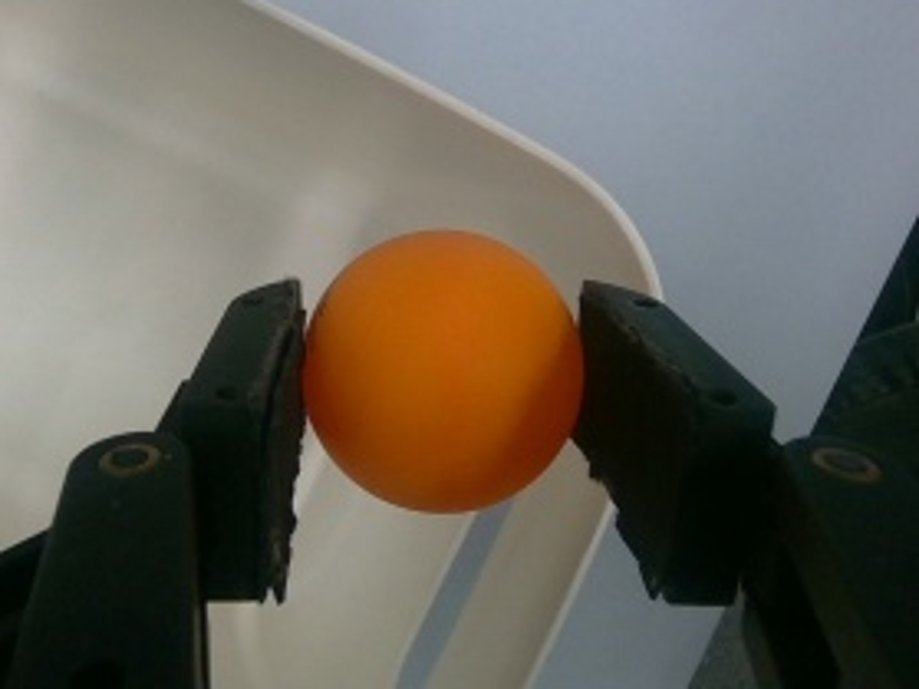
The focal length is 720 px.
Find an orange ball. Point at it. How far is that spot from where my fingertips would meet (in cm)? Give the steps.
Where the fingertips would meet: at (440, 341), depth ≈ 11.4 cm
Orange ball: at (443, 351), depth ≈ 8.0 cm
Ahead = object depth − fingertip depth = 8.0 − 11.4 = -3.4 cm
Right of the fingertips ≈ -0.2 cm
Down from the fingertips ≈ -0.1 cm
Total distance = √(ahead² + right² + down²) = √((-3.4)² + (-0.2)² + (-0.1)²) = 3.4 cm
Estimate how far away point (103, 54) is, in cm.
25.8
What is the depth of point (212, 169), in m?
0.263
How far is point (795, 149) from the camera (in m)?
0.270
